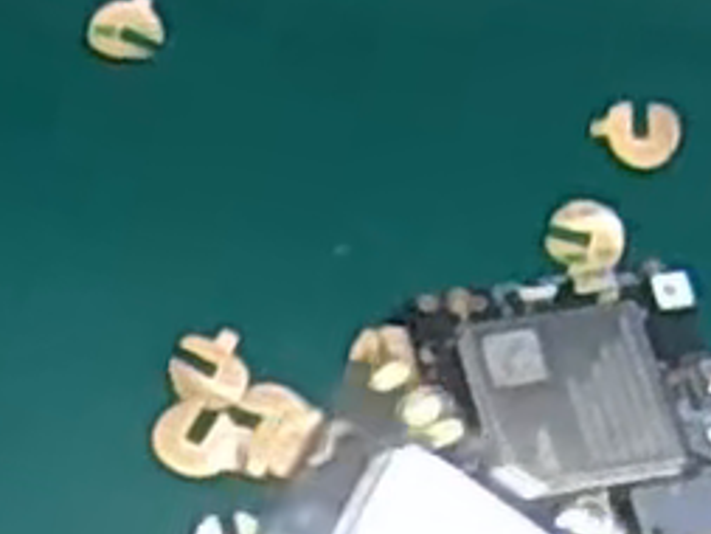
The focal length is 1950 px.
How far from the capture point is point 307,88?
18.63 inches

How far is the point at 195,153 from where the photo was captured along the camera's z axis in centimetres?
46.5

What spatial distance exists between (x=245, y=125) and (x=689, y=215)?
0.346 feet

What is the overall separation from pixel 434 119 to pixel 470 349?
0.06 metres

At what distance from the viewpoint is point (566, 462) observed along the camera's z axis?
0.43 m

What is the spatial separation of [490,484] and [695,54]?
0.22 metres

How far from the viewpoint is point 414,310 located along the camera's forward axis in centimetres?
44.5

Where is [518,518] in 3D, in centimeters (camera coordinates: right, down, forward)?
(2.4, 3.8, 29.6)

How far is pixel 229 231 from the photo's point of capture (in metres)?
0.46

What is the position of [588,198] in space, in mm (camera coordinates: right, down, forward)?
(54, -16, 474)

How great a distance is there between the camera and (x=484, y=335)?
44.2 centimetres

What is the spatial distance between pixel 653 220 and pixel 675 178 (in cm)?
1.3

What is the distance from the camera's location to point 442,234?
461mm

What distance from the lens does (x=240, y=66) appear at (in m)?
0.47

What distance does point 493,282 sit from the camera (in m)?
0.46

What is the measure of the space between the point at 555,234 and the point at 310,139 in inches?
2.40

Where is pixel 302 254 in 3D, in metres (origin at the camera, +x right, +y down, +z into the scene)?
(-0.012, -0.003, 0.455)
